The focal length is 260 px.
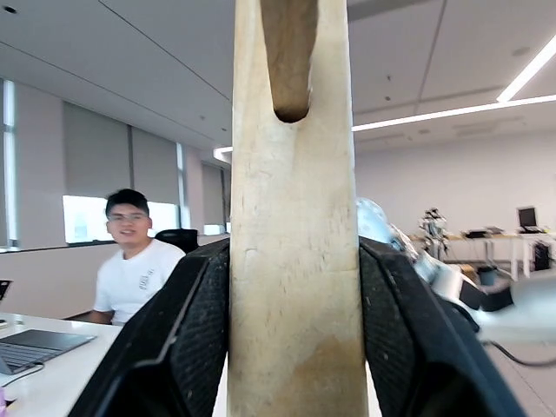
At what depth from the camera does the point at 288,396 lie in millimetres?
75

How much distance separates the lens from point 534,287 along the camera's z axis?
0.874 ft

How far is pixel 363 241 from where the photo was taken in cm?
8.8

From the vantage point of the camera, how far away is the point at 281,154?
8.5 cm

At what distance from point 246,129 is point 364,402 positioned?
0.293 feet

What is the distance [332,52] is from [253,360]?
10.1 cm

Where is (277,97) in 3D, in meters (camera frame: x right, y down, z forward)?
(-0.003, -0.038, 0.079)

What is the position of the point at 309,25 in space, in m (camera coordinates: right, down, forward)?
(0.005, -0.045, 0.059)

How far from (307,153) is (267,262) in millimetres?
37

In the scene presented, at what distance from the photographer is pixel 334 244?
80 millimetres

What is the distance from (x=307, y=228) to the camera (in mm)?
81

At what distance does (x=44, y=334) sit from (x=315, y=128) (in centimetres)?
124.0

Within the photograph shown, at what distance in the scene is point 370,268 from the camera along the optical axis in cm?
7.5

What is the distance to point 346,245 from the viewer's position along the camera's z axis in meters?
0.080

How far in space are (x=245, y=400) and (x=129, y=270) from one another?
133.0 centimetres

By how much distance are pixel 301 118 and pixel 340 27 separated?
37 millimetres

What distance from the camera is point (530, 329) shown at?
263 mm

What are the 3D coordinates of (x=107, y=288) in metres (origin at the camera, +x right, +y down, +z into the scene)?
(-0.841, 0.296, 1.236)
